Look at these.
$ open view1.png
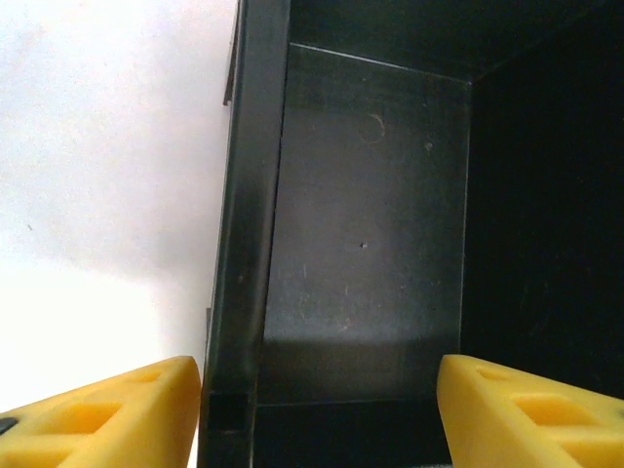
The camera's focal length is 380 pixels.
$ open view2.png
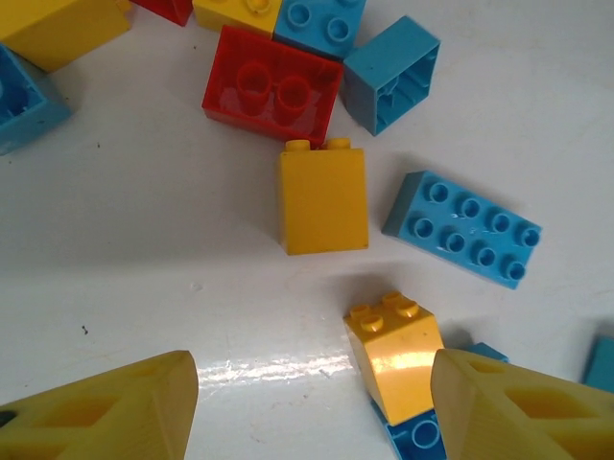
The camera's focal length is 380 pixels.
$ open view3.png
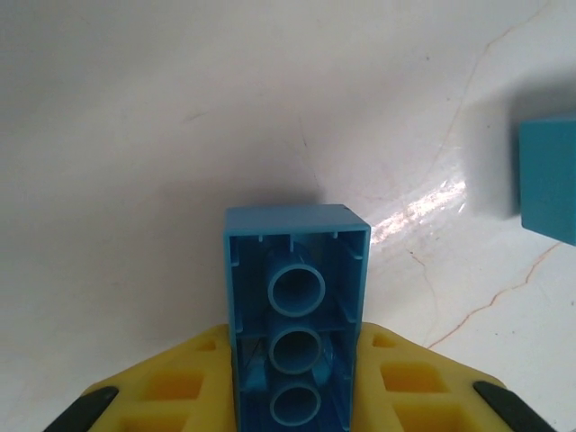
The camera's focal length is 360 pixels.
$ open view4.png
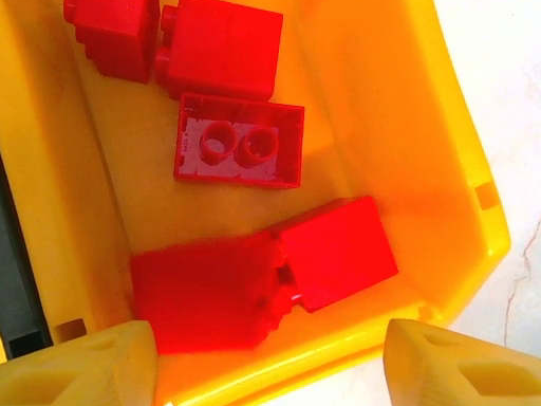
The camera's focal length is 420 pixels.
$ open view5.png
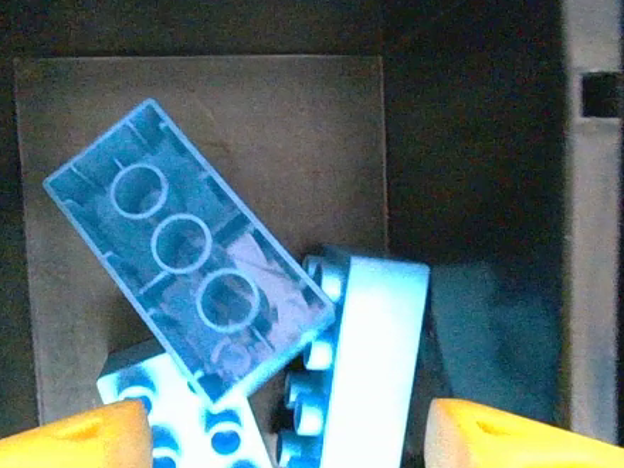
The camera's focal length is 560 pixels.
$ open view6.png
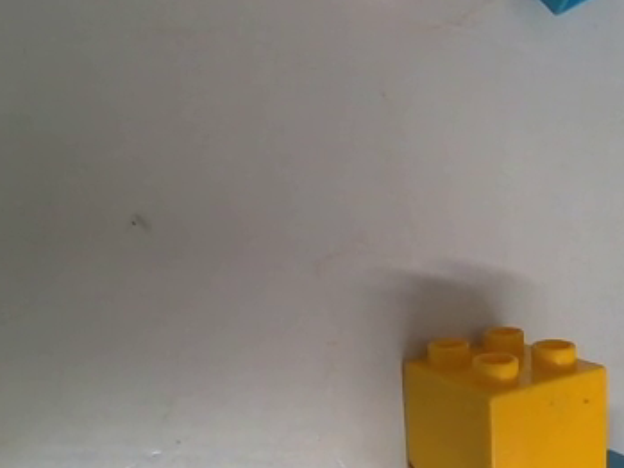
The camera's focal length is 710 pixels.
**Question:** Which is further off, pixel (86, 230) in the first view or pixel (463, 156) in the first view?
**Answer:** pixel (463, 156) in the first view

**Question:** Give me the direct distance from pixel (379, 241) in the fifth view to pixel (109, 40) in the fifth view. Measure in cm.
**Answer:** about 8.8cm

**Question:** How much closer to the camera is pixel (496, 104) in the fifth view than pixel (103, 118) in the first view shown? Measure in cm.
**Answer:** 3.1cm

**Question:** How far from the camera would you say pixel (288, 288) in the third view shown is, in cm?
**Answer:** about 8.6cm

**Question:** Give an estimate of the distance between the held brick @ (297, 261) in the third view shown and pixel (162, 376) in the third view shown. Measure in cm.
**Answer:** about 3.6cm

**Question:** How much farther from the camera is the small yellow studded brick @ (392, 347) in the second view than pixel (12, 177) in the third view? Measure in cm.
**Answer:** 5.8cm

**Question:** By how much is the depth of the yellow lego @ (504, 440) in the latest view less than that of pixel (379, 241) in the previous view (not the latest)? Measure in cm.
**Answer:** 2.2cm

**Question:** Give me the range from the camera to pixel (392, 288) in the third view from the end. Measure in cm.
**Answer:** about 15.8cm

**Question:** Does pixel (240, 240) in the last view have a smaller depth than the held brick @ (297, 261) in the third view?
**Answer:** no

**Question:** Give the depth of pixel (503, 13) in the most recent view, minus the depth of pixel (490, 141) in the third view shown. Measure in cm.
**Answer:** 6.6cm

